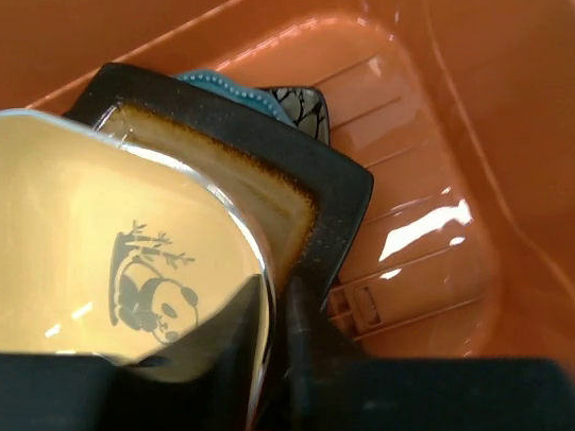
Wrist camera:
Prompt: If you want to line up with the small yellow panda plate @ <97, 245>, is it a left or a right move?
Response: left

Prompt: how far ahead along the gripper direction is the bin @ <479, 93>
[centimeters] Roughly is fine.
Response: 8 cm

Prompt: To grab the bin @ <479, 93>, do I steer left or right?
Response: right

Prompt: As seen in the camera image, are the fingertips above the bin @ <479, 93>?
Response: no

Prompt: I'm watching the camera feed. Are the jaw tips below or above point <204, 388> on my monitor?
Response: above

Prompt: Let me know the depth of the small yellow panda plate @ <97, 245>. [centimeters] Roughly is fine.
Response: 18 cm

